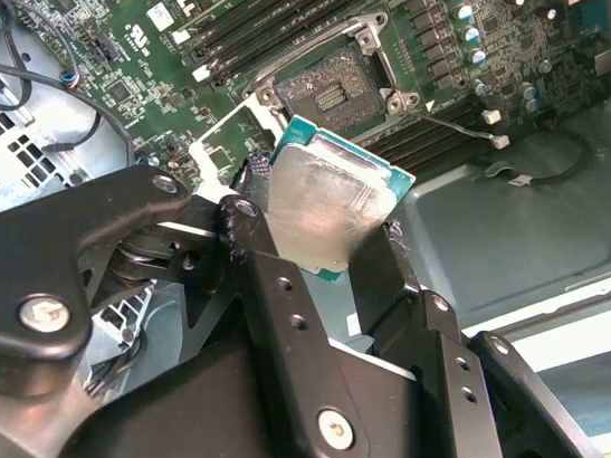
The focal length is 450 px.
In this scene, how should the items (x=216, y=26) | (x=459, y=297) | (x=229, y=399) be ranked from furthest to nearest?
1. (x=216, y=26)
2. (x=459, y=297)
3. (x=229, y=399)

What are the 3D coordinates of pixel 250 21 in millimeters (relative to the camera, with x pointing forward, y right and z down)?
(268, -33, -125)

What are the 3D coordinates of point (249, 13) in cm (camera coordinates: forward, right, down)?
(26.5, -3.3, -12.8)

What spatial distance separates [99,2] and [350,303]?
9.38 inches

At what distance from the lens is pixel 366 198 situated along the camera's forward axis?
0.454 ft

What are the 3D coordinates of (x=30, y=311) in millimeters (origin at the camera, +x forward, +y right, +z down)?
(58, -37, 11)

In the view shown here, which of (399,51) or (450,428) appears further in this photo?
(399,51)

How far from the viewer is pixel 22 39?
284 millimetres

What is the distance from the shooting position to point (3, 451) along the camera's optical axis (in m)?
0.054

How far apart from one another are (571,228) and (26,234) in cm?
25.7

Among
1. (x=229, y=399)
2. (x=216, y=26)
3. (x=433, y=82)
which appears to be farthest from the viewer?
(x=433, y=82)

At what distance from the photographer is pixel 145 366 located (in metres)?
0.337

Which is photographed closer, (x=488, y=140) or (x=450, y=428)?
(x=450, y=428)

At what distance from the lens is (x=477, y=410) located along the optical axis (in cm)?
8.2

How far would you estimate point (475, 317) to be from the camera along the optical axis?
224 millimetres

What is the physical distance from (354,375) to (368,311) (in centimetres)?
5.1

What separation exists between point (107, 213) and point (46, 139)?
290 mm

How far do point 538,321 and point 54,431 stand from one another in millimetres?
208

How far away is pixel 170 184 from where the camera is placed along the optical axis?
104 mm

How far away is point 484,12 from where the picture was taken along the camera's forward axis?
0.887 feet

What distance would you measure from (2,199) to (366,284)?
0.254 meters

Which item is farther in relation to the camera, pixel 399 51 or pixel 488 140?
pixel 488 140

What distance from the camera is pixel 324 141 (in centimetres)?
13.9
